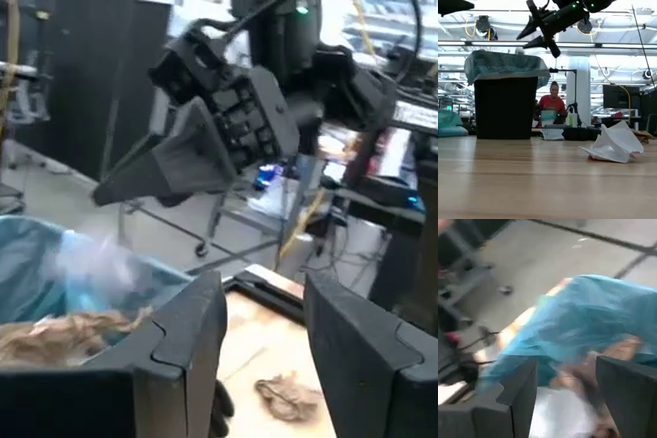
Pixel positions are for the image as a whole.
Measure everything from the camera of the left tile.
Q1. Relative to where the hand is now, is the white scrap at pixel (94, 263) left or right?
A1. left

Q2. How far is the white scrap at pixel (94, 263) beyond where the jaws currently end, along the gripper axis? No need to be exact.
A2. 203 millimetres

